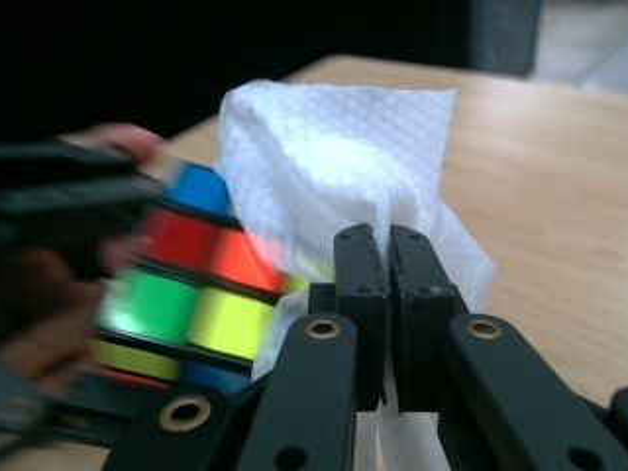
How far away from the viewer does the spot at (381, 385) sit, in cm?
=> It's roughly 7.9 centimeters from the lens.
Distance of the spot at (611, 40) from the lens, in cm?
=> About 205.0 centimeters from the camera.
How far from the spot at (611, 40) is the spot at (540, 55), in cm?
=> Around 38.7 centimeters, point to point.
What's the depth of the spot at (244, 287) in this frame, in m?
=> The spot at (244, 287) sits about 0.127 meters away.
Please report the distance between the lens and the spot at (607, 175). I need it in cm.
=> Roughly 32.0 centimeters.
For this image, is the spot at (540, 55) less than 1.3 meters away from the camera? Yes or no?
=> No
